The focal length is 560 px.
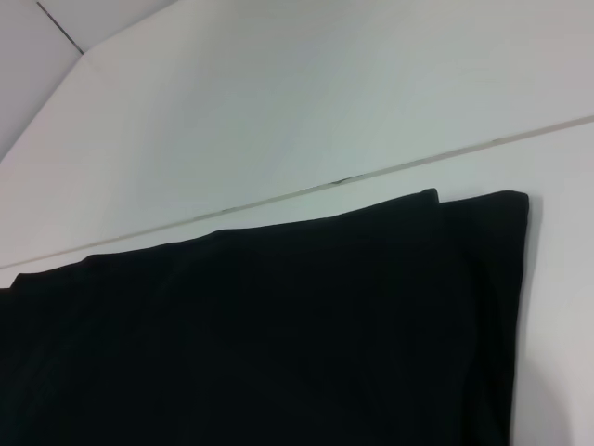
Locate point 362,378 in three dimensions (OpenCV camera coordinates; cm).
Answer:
(3.2, 8.2, 30.0)

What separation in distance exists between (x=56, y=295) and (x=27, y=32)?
27.81 inches

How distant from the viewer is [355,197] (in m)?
0.412

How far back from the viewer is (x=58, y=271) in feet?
1.891

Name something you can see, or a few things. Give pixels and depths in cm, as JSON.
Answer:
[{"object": "shirt", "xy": [279, 335], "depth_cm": 35.3}]

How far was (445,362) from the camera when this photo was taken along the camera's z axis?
28.1cm

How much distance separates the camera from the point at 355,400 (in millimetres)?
294

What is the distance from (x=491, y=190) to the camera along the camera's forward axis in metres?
0.346

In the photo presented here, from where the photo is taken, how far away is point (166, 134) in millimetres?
672

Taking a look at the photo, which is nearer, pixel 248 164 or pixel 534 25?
pixel 534 25

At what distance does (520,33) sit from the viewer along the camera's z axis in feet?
1.434

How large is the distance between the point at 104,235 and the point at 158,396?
25.6 centimetres

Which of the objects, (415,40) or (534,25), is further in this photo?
(415,40)

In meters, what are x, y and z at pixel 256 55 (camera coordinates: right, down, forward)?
(-0.056, -0.205, 0.683)

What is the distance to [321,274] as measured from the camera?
0.369m

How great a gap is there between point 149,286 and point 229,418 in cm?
17.5

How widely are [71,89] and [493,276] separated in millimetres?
927

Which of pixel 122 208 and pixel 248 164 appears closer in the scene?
pixel 248 164
